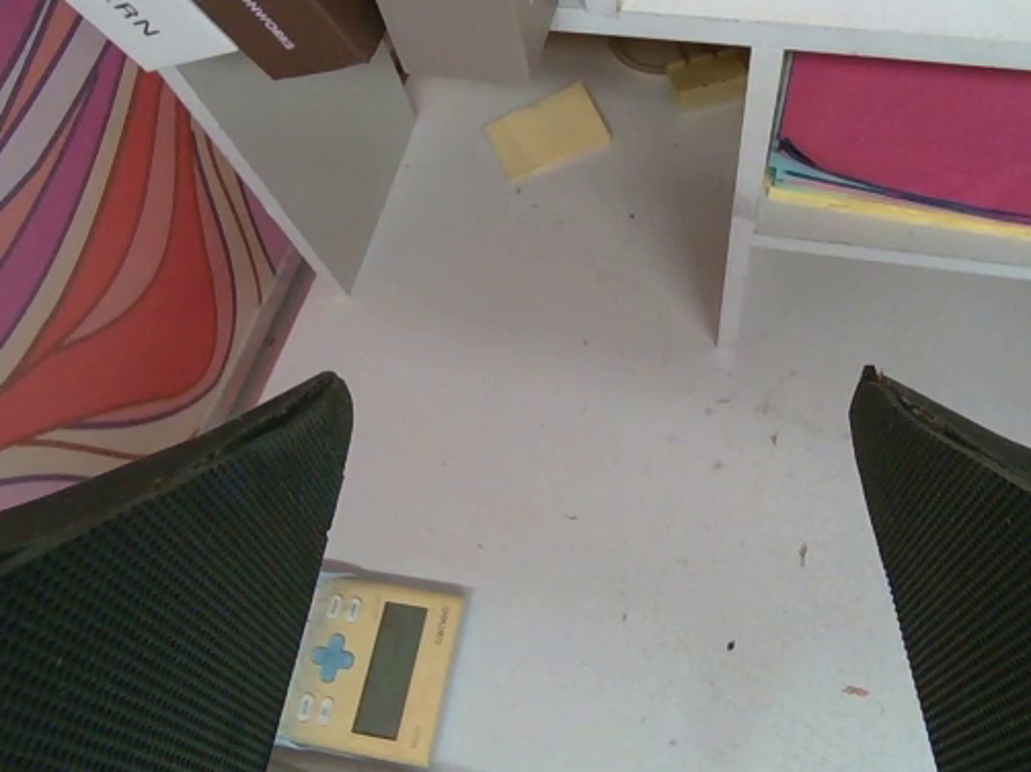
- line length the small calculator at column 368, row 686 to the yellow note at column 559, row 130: 0.358 meters
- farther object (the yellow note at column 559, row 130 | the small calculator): the yellow note
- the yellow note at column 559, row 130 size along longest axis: 0.073 meters
